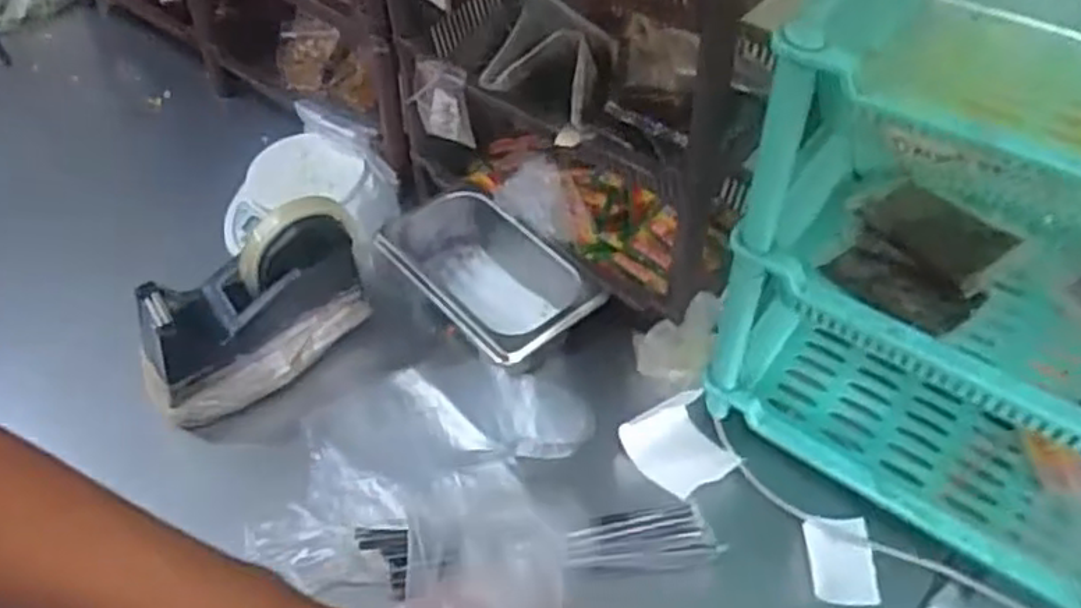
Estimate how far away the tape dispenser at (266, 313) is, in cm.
63.4
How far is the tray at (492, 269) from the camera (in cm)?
69.1
